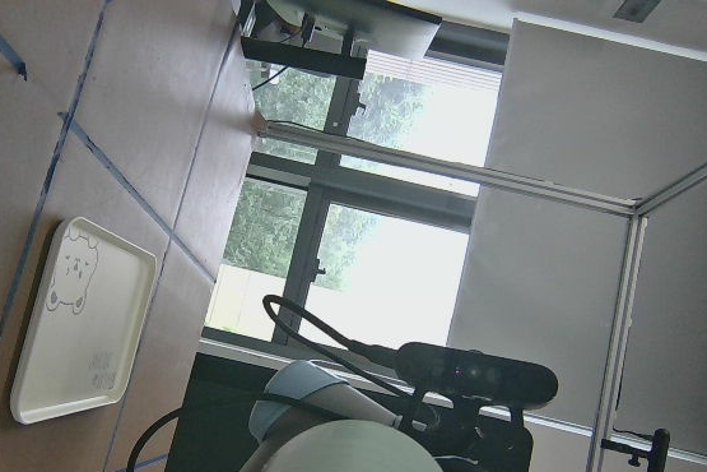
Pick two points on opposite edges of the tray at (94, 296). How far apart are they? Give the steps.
Actual size ≈ 22.4 cm
Edges: (61, 415), (111, 233)
Apparent size = sqrt((111 - 61)^2 + (415 - 233)^2) = 189 px
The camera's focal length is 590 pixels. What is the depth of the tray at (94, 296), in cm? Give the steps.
Distance = focal length * actual size / apparent size = 590 * 22.4 / 189 = 69.9 cm
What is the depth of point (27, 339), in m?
0.591
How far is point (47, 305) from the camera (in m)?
0.614
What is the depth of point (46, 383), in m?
0.652
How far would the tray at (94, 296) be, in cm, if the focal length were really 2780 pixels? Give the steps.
Distance = focal length * actual size / apparent size = 2780 * 22.4 / 189 = 329.5 cm
